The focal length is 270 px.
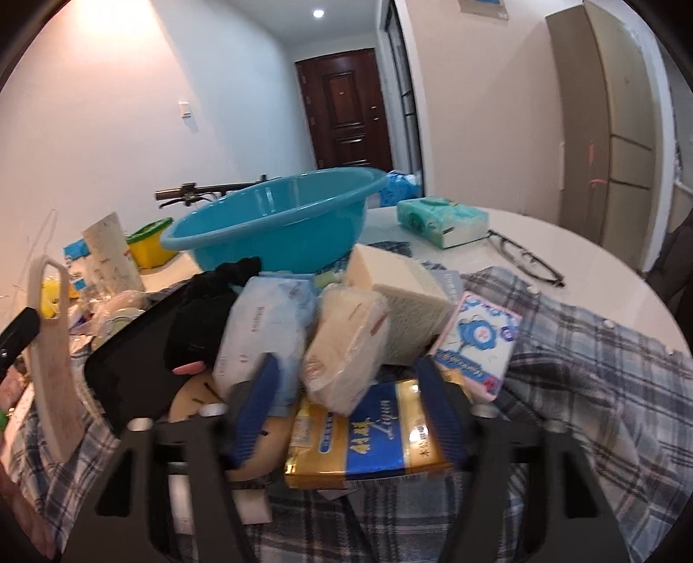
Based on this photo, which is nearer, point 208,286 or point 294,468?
point 294,468

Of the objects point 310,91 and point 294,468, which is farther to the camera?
point 310,91

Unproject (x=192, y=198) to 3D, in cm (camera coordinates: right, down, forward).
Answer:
(-46.8, -27.8, 69.0)

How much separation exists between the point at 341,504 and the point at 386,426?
0.06 m

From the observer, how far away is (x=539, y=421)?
0.12 m

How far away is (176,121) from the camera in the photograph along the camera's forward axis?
0.94m

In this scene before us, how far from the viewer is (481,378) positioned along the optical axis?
136 mm

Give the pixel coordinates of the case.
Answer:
[52,347]

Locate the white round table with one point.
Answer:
[585, 264]

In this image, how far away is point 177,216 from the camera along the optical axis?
1040 millimetres

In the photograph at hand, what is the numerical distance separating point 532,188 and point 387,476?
181.9cm

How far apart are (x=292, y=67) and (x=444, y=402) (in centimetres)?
426.1

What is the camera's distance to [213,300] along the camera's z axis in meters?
0.14

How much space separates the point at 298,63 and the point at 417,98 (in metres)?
2.94

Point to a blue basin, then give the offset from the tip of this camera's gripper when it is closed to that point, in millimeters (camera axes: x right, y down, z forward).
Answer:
(282,225), offset (-58, -94, 101)

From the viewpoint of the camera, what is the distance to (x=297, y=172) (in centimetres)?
287.2

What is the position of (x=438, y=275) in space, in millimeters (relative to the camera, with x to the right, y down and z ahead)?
(78, -11, 212)

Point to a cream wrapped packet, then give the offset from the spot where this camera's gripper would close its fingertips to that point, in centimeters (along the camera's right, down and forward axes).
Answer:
(347, 342), offset (0.0, -1.4, -1.7)

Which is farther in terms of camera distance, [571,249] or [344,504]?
[571,249]

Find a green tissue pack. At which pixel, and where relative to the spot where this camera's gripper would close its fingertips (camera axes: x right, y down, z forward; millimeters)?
(438, 219), offset (120, -128, 196)

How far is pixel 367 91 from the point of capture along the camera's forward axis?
3.07m

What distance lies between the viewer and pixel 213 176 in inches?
51.98

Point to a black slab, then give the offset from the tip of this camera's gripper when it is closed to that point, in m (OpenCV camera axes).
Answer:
(130,368), offset (-0.151, 0.019, 0.006)
